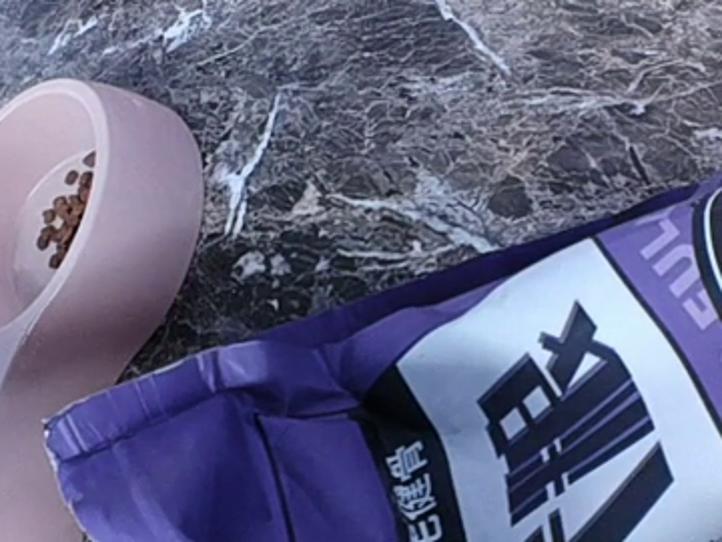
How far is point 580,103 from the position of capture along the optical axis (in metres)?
0.247

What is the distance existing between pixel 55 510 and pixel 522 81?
27.2 centimetres

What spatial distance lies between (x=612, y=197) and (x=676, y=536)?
0.541 ft

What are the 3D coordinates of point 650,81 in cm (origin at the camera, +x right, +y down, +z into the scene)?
(10.8, -7.3, 23.8)

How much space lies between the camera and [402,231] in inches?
10.32

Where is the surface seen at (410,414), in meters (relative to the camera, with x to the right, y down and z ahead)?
(0.009, 0.027, 0.130)

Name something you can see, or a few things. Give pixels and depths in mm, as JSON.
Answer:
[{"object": "pink bowl", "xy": [139, 241], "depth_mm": 282}]

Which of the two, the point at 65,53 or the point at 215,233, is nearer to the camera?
the point at 215,233

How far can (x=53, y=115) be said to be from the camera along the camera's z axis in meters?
0.323

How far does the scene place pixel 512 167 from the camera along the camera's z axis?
25.1 centimetres

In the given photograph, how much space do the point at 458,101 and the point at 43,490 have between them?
244mm

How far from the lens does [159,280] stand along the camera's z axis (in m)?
0.292

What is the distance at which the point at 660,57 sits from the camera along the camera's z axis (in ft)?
0.784

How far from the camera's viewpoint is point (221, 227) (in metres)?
0.300

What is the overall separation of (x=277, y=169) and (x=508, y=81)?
10.5cm

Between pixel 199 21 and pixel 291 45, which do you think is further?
pixel 199 21

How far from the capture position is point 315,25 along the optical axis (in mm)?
315
